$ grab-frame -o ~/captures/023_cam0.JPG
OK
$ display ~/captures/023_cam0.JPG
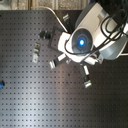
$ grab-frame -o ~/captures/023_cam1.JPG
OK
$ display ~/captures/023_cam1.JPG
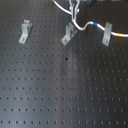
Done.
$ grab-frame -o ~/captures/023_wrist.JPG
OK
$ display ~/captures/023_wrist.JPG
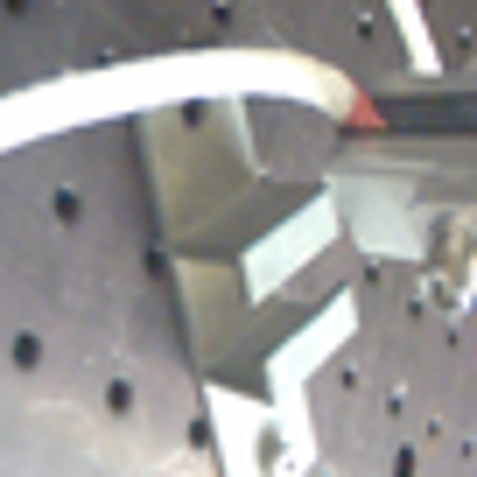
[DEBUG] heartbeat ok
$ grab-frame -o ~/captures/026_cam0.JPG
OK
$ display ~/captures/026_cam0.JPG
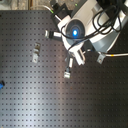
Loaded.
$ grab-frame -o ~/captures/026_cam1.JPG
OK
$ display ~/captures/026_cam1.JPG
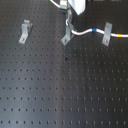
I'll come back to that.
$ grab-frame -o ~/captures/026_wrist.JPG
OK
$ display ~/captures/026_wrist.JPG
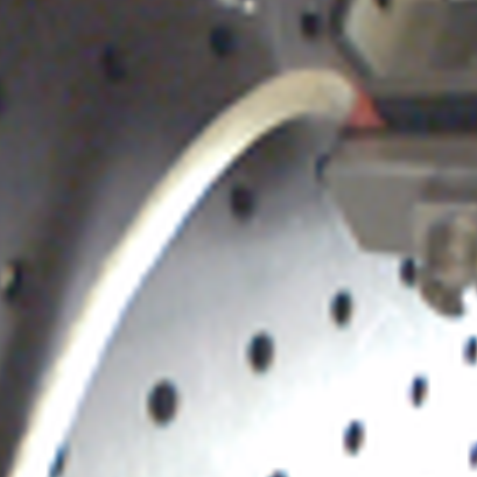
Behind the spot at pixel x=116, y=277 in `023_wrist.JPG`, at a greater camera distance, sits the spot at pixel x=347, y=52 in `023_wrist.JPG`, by 0.05 meters.
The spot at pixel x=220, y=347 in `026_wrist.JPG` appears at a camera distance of 0.15 meters.
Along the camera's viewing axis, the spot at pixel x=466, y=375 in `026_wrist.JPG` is 0.20 meters out.
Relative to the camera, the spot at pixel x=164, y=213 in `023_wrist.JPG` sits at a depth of 0.16 meters.
